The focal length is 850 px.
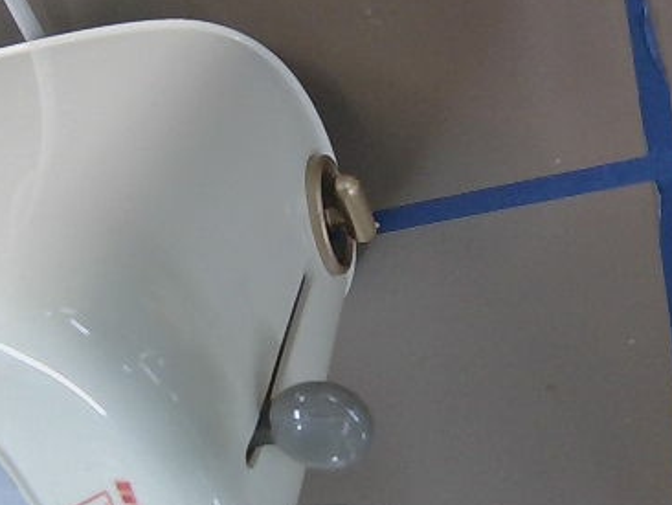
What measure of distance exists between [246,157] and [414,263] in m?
0.115

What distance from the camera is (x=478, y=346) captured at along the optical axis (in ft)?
1.149

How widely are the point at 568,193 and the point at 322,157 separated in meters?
0.092

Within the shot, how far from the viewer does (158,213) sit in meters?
0.196

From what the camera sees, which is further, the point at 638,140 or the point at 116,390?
the point at 638,140

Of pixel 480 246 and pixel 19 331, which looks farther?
pixel 480 246

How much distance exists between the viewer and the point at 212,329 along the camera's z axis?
196 millimetres

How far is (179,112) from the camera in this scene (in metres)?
0.222

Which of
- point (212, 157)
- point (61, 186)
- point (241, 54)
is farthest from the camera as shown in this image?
point (241, 54)

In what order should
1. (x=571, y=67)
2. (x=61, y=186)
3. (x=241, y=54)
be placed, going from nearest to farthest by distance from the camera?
(x=61, y=186), (x=241, y=54), (x=571, y=67)

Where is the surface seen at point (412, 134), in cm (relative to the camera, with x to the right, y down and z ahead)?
(2.7, -4.2, 30.2)

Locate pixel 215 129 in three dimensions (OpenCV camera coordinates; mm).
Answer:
(-33, -33, 228)

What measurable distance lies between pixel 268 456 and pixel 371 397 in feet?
0.574

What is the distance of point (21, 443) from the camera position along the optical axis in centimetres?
17.6

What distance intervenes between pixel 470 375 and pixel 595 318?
5.7 centimetres

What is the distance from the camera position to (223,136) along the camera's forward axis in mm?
229

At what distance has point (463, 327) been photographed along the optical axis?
0.346m

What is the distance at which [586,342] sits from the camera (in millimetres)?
342

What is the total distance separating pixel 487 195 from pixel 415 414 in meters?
0.114

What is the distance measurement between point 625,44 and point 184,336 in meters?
0.176

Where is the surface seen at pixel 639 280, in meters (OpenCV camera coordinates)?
(0.113, 0.010, 0.323)

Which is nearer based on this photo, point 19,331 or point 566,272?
point 19,331

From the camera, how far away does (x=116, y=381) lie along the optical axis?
0.170 metres
